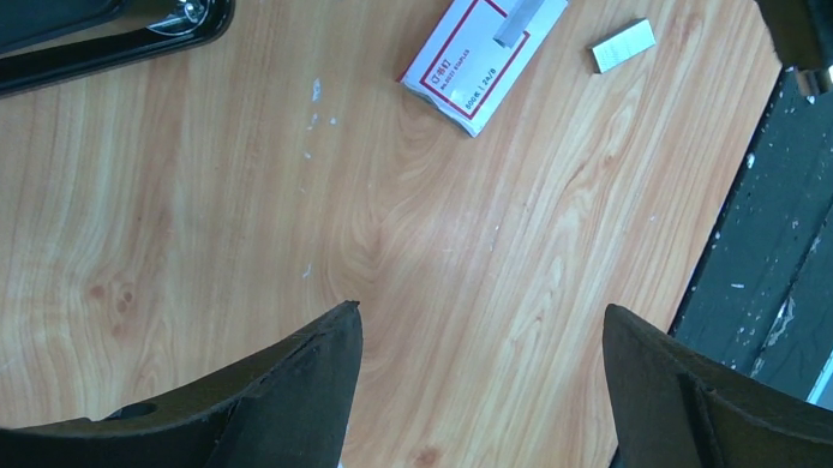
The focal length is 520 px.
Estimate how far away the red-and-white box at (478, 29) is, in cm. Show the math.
True size ≈ 3.8 cm
Opposite edges: (447, 8), (526, 62)
Size in the image = √((526 - 447)² + (62 - 8)²) = 96 px
Depth = focal length · true size / size in the image = 520 · 3.8 / 96 = 20.6 cm
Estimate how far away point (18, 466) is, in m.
0.04
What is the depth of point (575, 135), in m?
0.24
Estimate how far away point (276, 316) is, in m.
0.24
